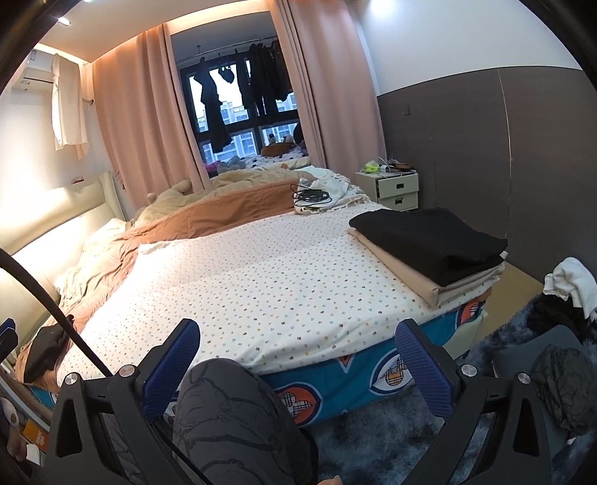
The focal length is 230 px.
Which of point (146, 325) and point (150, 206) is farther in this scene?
point (150, 206)

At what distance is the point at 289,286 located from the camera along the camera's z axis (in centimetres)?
49.9

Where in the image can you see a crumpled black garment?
(45, 348)

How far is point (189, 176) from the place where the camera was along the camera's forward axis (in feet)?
4.649

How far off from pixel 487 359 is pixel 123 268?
1.368 metres

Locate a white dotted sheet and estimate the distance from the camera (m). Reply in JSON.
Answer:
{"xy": [262, 285], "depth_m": 0.519}

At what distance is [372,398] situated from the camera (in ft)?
1.414

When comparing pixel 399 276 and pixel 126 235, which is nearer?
pixel 399 276

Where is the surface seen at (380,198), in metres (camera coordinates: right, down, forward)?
(0.481, -0.260, 1.349)

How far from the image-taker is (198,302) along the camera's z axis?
1.648 feet

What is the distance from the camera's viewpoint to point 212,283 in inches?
22.15

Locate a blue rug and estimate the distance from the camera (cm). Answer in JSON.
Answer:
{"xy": [376, 445], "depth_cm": 41.3}

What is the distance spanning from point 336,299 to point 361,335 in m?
0.087

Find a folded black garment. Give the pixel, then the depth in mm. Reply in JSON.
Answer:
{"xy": [430, 240], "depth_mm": 409}

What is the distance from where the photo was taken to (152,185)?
139.0 centimetres

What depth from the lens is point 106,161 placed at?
120.3cm

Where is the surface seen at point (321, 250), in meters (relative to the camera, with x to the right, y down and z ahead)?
(0.058, 0.020, 0.614)

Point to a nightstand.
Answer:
(391, 188)

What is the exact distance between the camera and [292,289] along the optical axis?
484 mm

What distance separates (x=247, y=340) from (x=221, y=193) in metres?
0.785

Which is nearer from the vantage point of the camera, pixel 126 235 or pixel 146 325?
pixel 146 325

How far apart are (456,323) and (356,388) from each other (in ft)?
0.868
